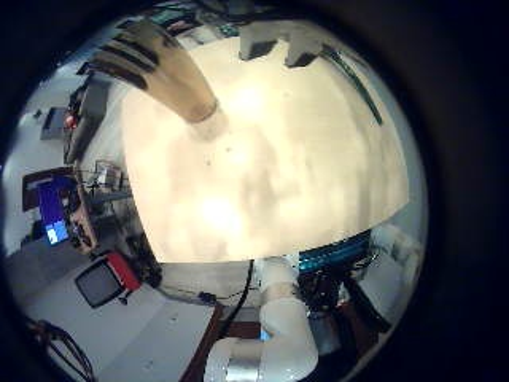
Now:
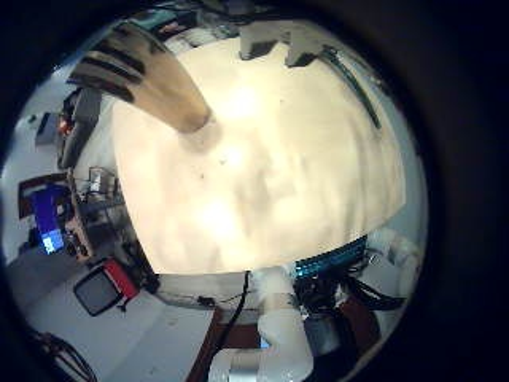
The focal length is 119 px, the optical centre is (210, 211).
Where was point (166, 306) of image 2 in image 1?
[167, 300]
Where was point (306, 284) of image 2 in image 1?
[308, 279]
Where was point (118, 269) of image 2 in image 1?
[121, 262]
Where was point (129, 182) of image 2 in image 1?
[137, 169]
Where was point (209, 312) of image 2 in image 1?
[209, 308]
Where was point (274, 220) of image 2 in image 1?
[278, 208]
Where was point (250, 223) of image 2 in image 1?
[254, 211]
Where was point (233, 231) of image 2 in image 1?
[237, 218]
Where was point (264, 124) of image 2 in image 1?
[269, 116]
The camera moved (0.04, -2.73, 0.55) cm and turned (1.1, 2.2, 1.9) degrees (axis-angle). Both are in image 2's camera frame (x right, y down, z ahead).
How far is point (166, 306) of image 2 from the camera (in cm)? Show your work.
Same point in image 1: (167, 300)
Lens distortion: too large to triangulate
Estimated depth ≈ 140.9 cm
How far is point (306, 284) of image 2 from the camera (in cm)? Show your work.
Same point in image 1: (308, 279)
Lens distortion: too large to triangulate
Estimated depth ≈ 30.4 cm
